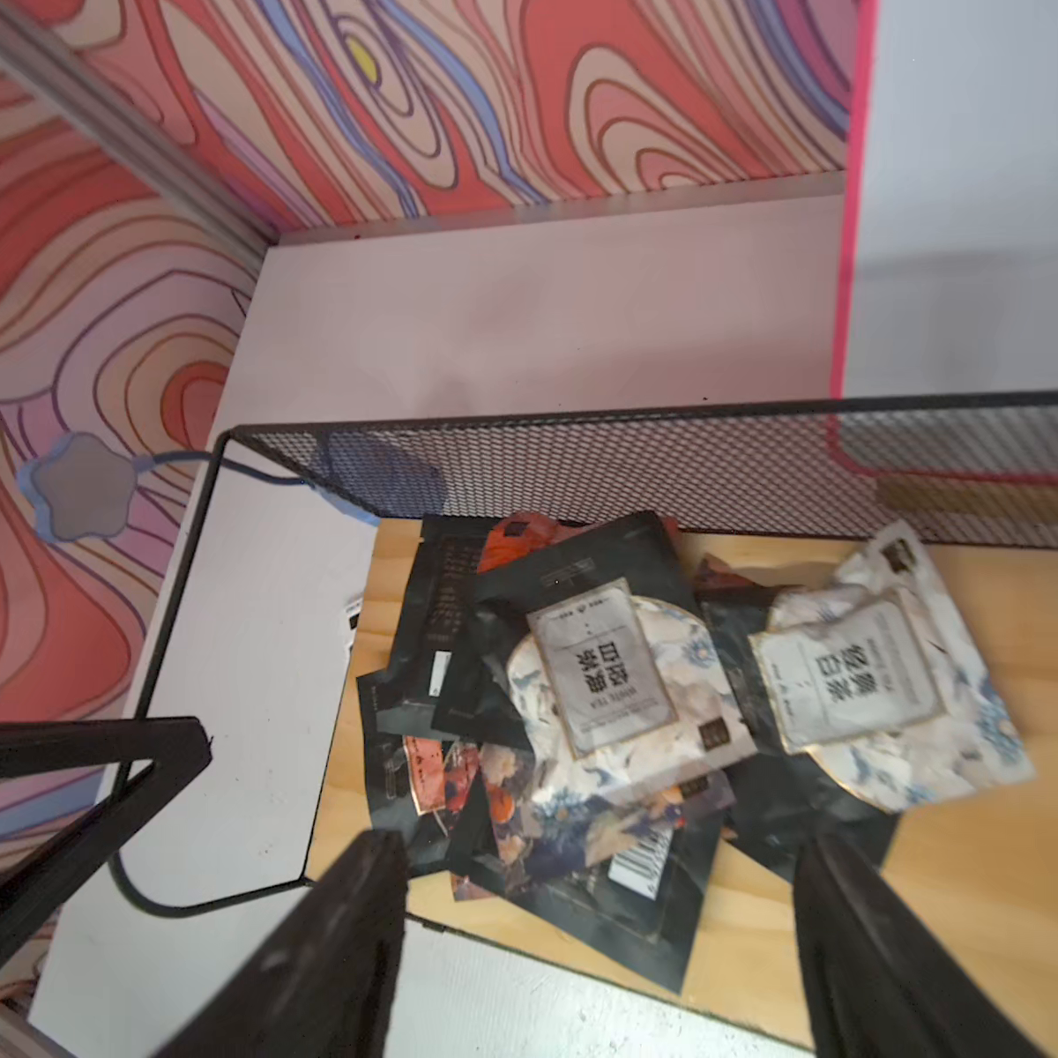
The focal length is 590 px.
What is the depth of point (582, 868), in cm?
19.8
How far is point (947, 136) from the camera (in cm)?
20.4
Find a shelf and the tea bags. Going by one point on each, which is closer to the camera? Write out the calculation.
Shelf: at (1030, 871), depth ≈ 17.6 cm
Tea bags: at (618, 697), depth ≈ 20.0 cm
Compare the depths: 17.6 < 20.0
Answer: shelf
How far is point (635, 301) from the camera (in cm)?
47.3
